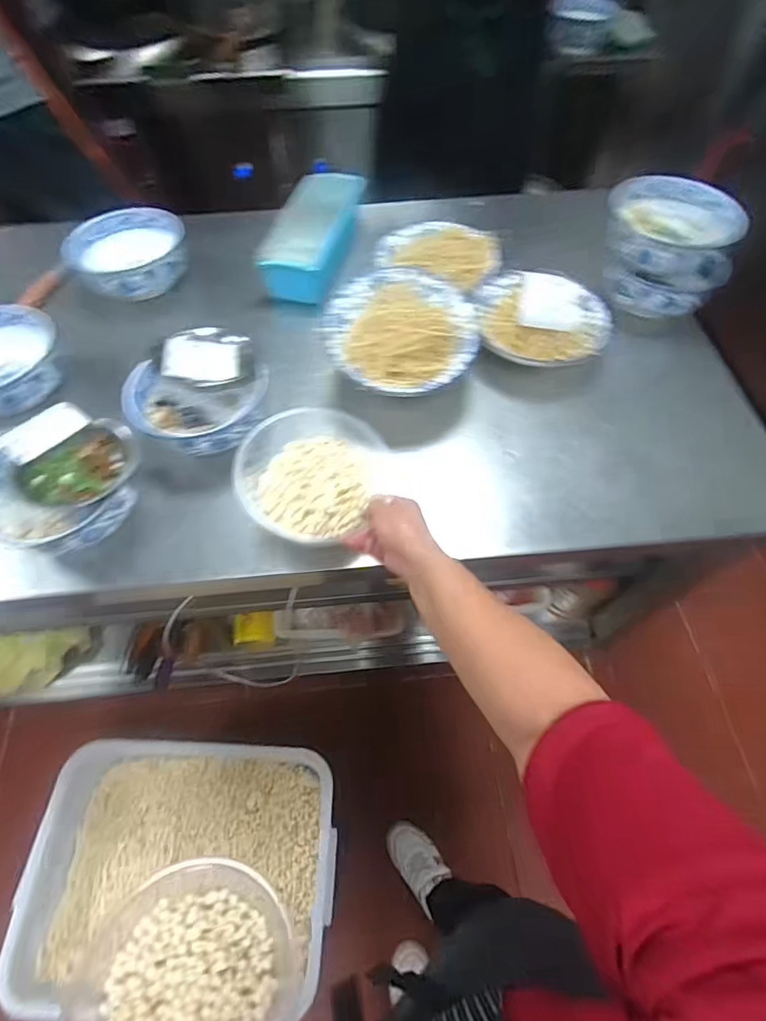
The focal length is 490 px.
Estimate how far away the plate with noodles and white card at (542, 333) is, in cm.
71.5
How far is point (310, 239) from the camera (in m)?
0.829
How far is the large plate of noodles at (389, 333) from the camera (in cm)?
65.2
